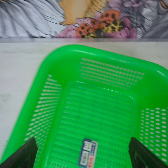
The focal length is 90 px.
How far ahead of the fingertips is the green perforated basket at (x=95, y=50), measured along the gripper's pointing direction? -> Looks like 13.6 cm.
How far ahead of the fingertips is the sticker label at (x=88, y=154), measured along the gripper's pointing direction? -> Looks like 7.1 cm.
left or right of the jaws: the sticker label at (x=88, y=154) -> The answer is right.
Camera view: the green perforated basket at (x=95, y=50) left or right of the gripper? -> right
